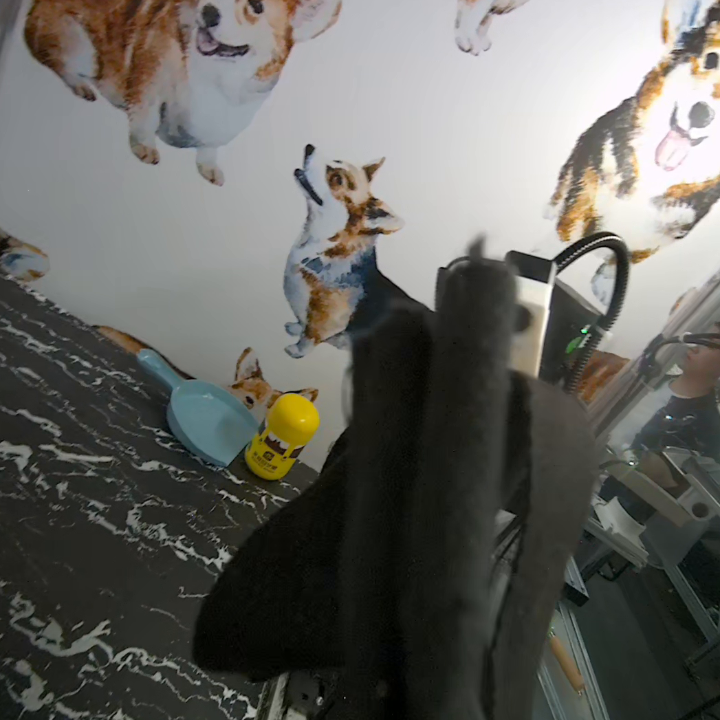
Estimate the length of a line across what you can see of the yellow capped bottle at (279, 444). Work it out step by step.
Real span ≈ 13.2 cm
Edges: (261, 478), (305, 397)
Span in the image = √((305 - 261)² + (478 - 397)²) = 92 px
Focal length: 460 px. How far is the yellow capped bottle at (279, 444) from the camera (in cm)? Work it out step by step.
Depth = focal length × real span / span in the image = 460 × 13.2 / 92 = 66.0 cm
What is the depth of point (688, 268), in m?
0.70
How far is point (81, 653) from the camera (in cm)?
40.4
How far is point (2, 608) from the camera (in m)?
0.39
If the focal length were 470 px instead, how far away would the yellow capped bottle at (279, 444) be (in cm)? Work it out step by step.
Depth = focal length × real span / span in the image = 470 × 13.2 / 92 = 67.4 cm
